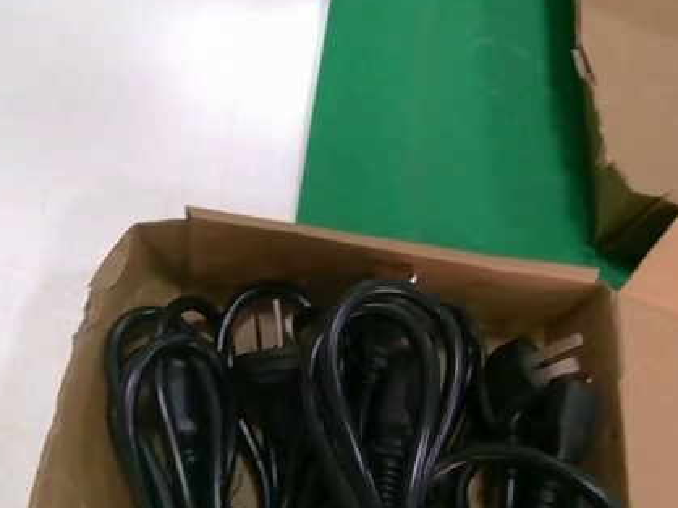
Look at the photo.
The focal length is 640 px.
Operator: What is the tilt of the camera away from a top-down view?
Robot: ~30 degrees
